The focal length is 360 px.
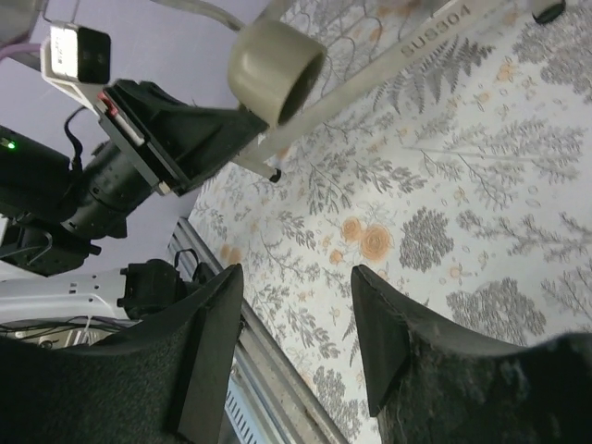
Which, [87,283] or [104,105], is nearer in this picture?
[104,105]

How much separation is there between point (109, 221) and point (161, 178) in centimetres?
8.9

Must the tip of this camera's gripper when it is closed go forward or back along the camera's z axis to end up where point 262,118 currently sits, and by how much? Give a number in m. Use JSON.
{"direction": "forward", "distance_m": 0.116}

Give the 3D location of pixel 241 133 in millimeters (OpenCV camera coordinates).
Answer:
(-46, -74, 291)

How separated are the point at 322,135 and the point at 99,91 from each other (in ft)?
0.971

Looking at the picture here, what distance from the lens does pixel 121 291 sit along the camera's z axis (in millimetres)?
491

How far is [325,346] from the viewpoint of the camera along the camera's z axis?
409mm

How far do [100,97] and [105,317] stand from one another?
1.235ft

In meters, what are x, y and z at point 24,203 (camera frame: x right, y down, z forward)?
(-0.225, -0.018, 0.293)

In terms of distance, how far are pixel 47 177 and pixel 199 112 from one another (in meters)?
0.138

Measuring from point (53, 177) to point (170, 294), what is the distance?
269 mm

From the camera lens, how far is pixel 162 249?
0.857 metres

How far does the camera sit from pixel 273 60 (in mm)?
236

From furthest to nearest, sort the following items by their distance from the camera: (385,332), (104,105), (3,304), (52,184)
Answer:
(3,304) → (52,184) → (104,105) → (385,332)

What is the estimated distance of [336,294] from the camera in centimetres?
41.6

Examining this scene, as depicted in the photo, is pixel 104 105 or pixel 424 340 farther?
pixel 104 105

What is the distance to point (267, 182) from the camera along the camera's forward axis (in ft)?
1.951

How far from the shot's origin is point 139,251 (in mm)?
829

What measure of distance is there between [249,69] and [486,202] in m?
0.225

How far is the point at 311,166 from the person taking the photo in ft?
1.691

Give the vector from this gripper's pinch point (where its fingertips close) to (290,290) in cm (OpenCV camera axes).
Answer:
(-1.0, 6.7, 32.9)

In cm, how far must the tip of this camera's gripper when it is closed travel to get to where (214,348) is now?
5.8

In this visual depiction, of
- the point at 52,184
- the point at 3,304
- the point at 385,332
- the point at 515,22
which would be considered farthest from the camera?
the point at 3,304

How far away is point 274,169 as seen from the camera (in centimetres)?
56.0

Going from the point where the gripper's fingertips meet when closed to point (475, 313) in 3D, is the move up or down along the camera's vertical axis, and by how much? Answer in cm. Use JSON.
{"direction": "down", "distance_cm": 5.3}

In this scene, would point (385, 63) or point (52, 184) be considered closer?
point (52, 184)

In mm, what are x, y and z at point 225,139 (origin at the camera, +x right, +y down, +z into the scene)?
(-60, -71, 293)
